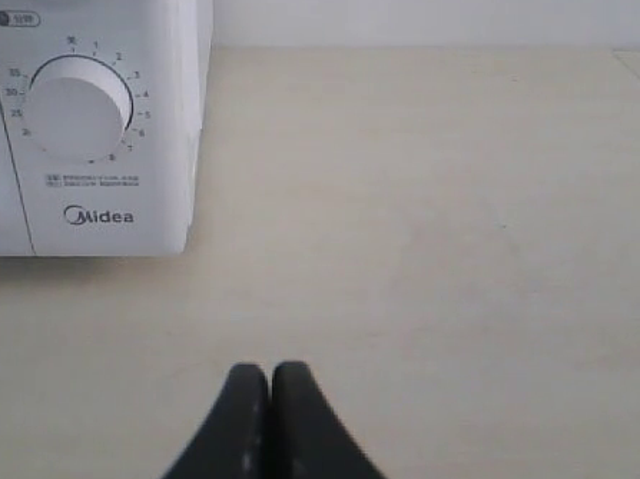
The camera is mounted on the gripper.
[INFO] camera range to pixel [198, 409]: 12.8 inches.
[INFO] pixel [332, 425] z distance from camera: 3.8 inches.
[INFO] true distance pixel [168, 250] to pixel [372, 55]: 14.1 inches.
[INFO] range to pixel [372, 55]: 26.0 inches.
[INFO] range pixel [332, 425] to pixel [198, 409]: 9.6 inches.
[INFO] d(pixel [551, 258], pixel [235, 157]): 8.7 inches.
